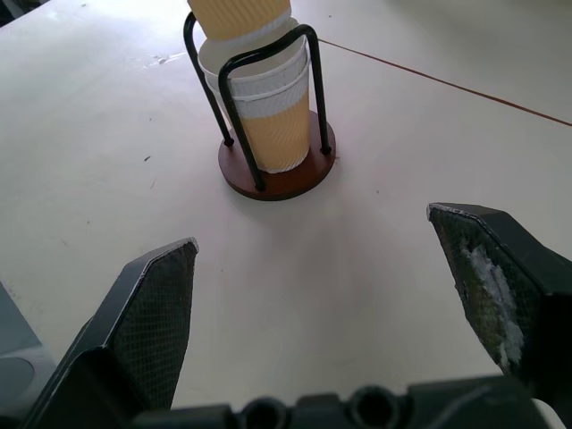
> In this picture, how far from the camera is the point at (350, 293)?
Approx. 0.224 meters
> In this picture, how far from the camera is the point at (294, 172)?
Approx. 0.282 meters
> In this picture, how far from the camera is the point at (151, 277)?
Approx. 0.075 meters
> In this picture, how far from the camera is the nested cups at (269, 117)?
Approx. 0.238 meters
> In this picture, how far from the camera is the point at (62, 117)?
Approx. 0.373 meters
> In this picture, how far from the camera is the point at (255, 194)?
Approx. 0.275 meters
